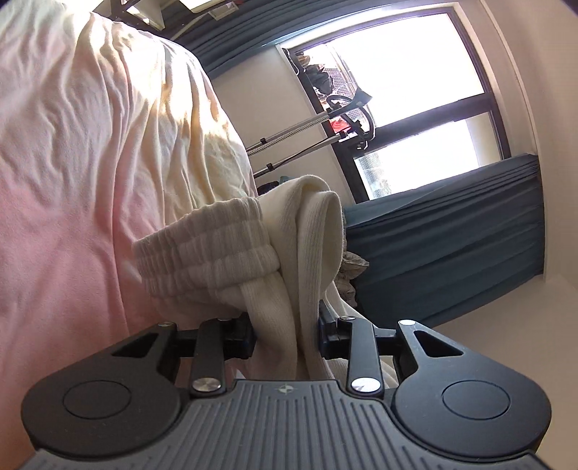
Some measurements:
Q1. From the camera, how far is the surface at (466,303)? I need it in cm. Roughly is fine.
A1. roughly 186 centimetres

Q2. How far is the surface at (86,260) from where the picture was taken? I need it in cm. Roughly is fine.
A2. roughly 16 centimetres

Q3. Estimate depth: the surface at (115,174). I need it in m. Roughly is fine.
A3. roughly 0.21 metres

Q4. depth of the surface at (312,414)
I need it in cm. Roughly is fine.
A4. roughly 5 centimetres

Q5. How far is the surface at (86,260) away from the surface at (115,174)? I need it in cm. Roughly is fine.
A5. roughly 9 centimetres

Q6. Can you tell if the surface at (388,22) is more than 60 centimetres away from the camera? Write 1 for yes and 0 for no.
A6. 1

